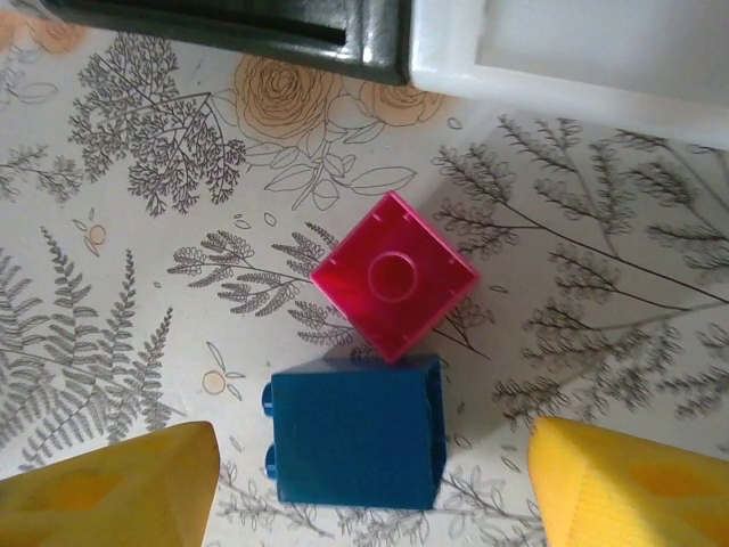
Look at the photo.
[request] Work out whether pixel x=49, y=198 or pixel x=320, y=186 is the more distant one. Answer in a sentence.
[reply] I'd go with pixel x=49, y=198.
[request] Work out whether pixel x=502, y=479 or pixel x=291, y=174 is the more distant one. Answer in a sentence.
[reply] I'd go with pixel x=291, y=174.
[request] Work out whether pixel x=461, y=71 or pixel x=92, y=463 is the more distant one. Answer in a sentence.
[reply] I'd go with pixel x=461, y=71.
